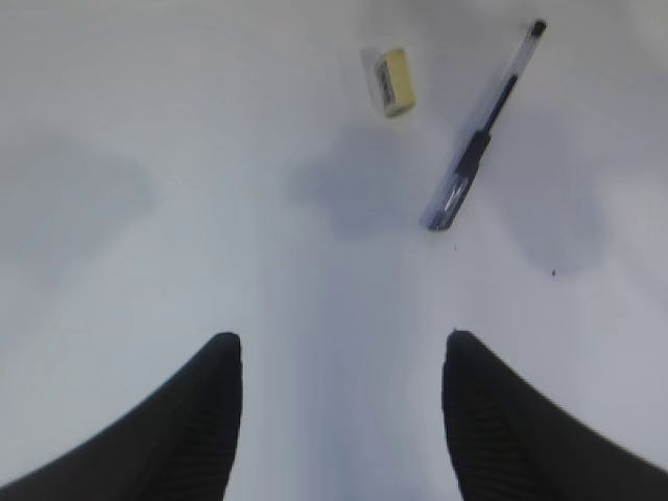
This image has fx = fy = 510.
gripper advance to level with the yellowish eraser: 20 cm
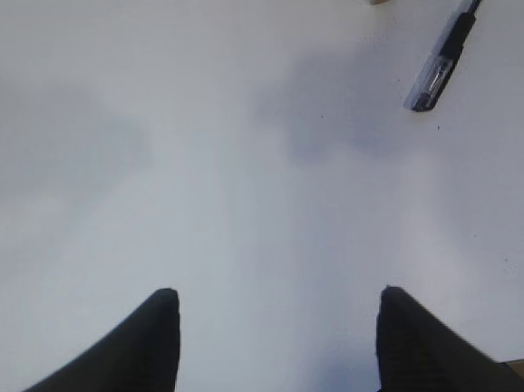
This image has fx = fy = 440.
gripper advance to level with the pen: 19 cm
